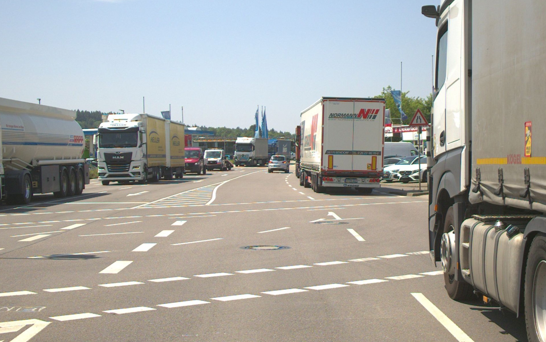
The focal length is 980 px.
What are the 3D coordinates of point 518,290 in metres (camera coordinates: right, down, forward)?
(1.87, 0.91, 7.52)

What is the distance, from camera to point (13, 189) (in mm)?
29778

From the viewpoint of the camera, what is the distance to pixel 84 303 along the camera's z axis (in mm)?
10049

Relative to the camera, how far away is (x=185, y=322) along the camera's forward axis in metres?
9.00

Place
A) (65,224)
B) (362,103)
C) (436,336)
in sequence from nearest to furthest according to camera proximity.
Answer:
(436,336) < (65,224) < (362,103)

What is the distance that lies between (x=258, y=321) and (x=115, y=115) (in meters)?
49.2

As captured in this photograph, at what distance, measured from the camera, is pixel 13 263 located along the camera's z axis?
44.7ft

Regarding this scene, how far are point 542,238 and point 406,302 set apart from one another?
315 centimetres

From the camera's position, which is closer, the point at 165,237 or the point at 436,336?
the point at 436,336

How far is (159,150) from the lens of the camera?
2272 inches

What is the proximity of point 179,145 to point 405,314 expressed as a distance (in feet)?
189

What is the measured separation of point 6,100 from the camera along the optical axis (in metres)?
29.7

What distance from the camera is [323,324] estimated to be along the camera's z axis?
8878 mm

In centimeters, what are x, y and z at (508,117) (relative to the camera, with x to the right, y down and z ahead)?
(186, -42, 778)

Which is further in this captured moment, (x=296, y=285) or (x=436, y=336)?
(x=296, y=285)

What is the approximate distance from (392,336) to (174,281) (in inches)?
167

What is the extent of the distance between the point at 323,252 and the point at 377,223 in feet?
21.4

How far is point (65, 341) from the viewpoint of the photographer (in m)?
7.93

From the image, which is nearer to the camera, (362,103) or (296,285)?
(296,285)

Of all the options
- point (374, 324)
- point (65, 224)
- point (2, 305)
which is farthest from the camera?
point (65, 224)

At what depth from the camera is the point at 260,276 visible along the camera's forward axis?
40.7 ft

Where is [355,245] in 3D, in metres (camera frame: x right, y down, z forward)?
(1.39, 1.24, 16.62)

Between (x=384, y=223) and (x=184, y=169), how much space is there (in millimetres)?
48579
